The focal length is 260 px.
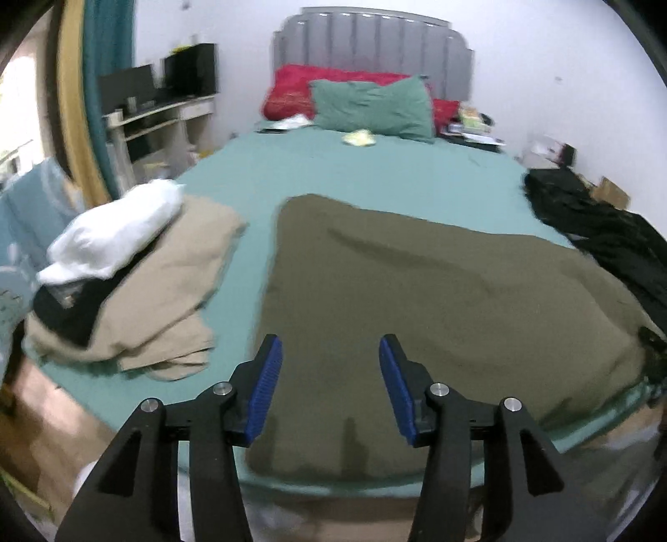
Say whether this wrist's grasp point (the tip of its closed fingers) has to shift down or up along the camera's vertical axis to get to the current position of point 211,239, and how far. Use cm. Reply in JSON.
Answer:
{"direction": "up", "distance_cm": 8.7}

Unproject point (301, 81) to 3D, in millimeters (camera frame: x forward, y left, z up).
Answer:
(1164, 166, 1091)

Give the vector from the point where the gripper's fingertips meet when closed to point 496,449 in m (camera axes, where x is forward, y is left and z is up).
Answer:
(-0.080, -0.049, -0.017)

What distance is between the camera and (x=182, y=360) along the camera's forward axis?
23.2cm

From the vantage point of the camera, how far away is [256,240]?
40.9 cm

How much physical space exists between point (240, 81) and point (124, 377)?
2.01 metres

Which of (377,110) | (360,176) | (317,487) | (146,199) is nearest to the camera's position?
(317,487)

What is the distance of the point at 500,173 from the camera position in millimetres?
788

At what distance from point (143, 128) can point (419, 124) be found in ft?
5.03

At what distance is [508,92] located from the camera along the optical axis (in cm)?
130.2

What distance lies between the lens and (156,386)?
210 millimetres

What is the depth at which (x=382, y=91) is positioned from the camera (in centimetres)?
100.1

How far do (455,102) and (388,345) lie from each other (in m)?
1.56

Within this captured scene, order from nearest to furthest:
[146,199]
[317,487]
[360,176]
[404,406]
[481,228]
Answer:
[404,406] → [317,487] → [146,199] → [481,228] → [360,176]

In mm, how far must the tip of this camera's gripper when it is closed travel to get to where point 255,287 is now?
224

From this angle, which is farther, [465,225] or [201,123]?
[201,123]

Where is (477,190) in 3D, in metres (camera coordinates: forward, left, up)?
(0.622, -0.416, 0.238)

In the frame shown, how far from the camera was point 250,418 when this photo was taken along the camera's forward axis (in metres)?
0.07

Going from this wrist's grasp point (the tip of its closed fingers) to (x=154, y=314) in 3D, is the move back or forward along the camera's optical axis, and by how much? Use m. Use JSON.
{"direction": "forward", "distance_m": 0.105}

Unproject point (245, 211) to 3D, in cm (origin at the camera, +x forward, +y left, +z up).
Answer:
(48.4, 17.0, 12.4)

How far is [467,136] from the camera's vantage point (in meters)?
1.08

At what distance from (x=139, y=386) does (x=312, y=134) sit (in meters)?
1.14

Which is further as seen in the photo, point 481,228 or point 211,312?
point 481,228

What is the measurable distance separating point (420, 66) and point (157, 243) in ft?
6.27

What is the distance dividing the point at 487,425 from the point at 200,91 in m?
1.95

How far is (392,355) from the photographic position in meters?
0.10

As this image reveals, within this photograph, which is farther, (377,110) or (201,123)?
(201,123)
